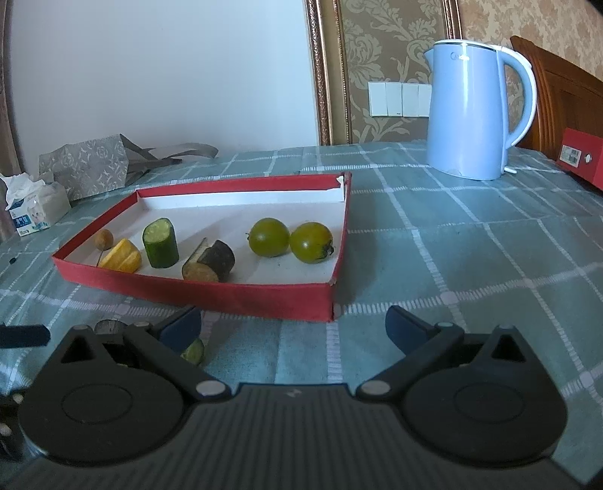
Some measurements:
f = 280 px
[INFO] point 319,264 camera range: 0.235 meters
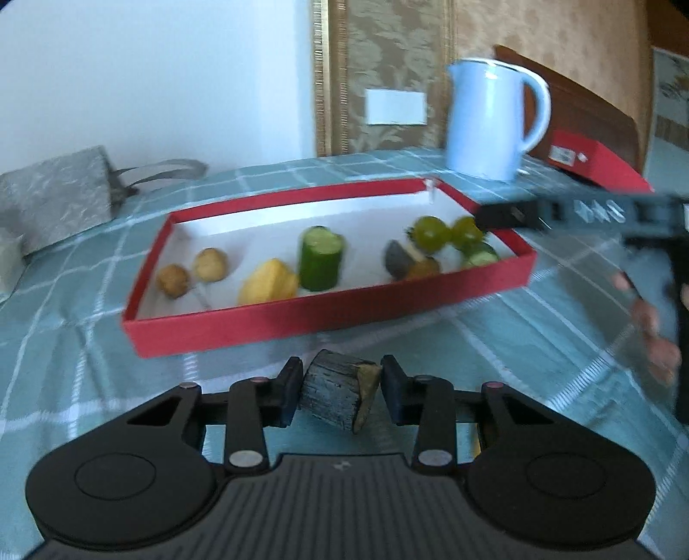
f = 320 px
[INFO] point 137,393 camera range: 0.163 meters
